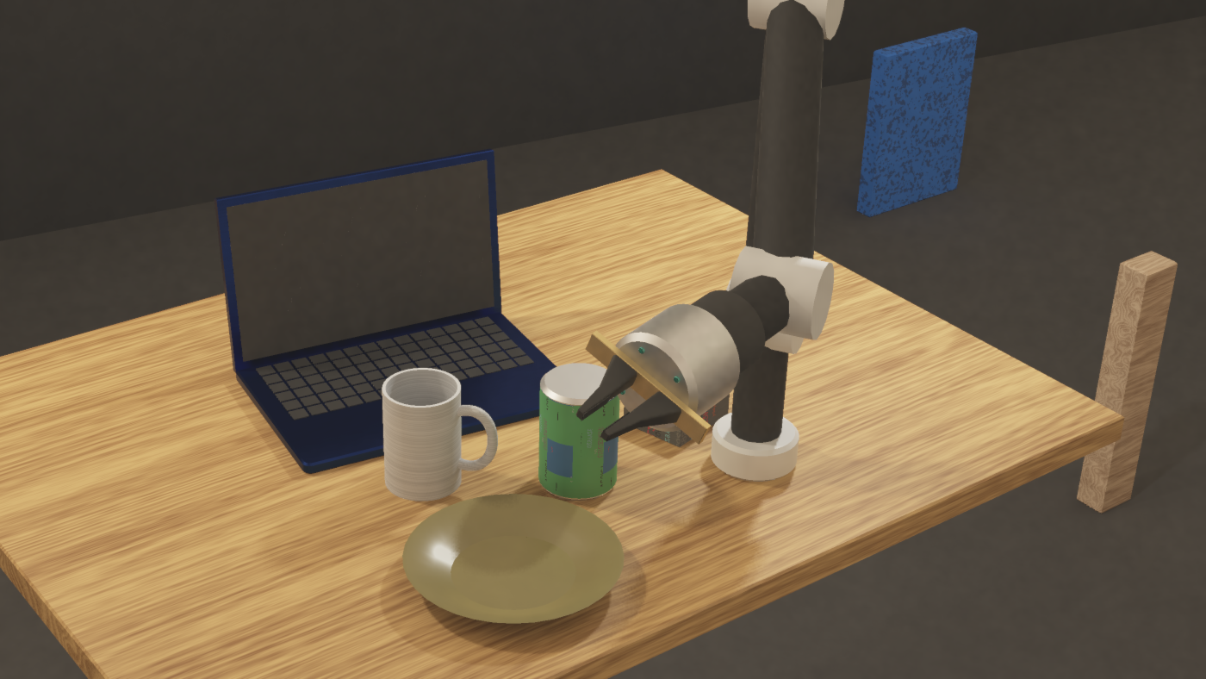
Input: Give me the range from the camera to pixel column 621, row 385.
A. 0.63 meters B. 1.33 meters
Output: B
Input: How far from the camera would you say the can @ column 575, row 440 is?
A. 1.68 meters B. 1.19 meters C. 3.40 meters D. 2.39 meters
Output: A
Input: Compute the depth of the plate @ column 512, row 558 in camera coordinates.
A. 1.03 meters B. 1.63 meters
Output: B
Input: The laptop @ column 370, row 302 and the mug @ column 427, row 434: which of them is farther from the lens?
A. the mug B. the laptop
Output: B
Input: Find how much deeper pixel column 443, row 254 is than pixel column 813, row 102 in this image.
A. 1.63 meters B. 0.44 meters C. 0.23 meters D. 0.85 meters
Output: B
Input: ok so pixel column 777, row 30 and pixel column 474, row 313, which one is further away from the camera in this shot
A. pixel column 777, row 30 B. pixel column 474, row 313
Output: B
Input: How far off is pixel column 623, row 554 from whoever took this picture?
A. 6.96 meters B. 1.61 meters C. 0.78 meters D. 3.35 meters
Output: B
